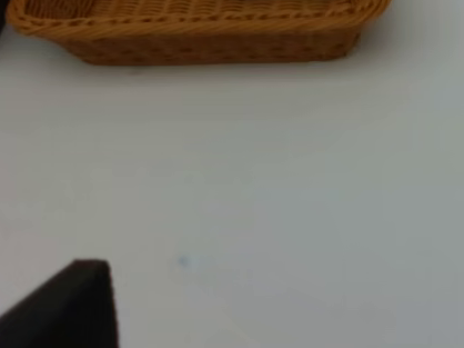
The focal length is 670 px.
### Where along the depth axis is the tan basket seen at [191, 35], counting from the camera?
That's 0.463 m.

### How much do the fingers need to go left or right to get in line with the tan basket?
Probably 0.095 m to the left.

